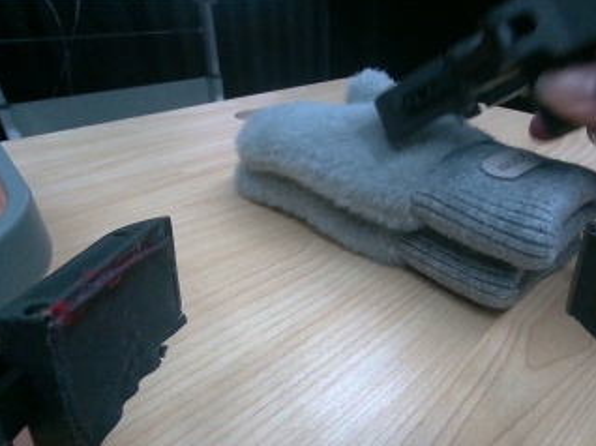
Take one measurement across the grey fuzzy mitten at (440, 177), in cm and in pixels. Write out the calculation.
True size ≈ 18.1 cm
Opposite edges: (279, 105), (575, 237)
Size in pixels = sqrt((575 - 279)^2 + (237 - 105)^2) = 324 px
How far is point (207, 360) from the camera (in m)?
0.166
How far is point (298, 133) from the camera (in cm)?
23.4
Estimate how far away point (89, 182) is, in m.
0.316
